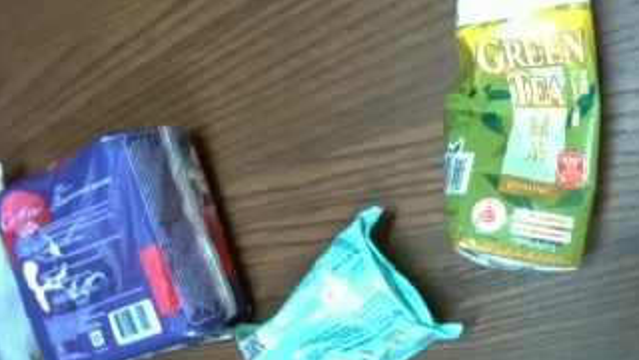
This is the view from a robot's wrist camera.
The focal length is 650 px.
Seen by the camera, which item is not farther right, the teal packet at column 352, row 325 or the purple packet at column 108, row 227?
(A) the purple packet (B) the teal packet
A
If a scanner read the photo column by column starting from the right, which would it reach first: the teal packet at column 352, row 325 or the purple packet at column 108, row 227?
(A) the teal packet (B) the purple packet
A
